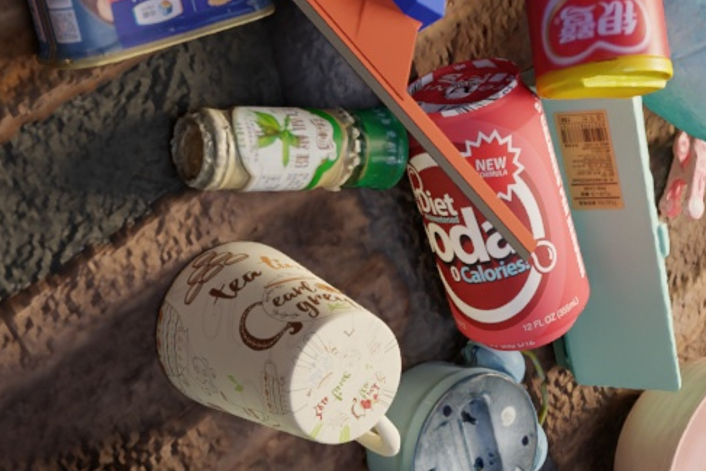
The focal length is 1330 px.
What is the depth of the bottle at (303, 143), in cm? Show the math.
Edge pixels: (170, 147), (408, 147)
Actual size ≈ 11.1 cm
Apparent size = 408 − 170 = 238 px
Depth = focal length × actual size ÷ apparent size = 1330 × 11.1 ÷ 238 = 62.0 cm
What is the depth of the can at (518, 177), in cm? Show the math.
Edge pixels: (454, 64), (529, 350)
Actual size ≈ 15.3 cm
Apparent size = √((529 − 454)² + (350 − 64)²) = 296 px
Depth = focal length × actual size ÷ apparent size = 1330 × 15.3 ÷ 296 = 68.7 cm
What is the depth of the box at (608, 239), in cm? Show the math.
Edge pixels: (598, 98), (625, 388)
Actual size ≈ 16.3 cm
Apparent size = √((625 − 598)² + (388 − 98)²) = 291 px
Depth = focal length × actual size ÷ apparent size = 1330 × 16.3 ÷ 291 = 74.5 cm
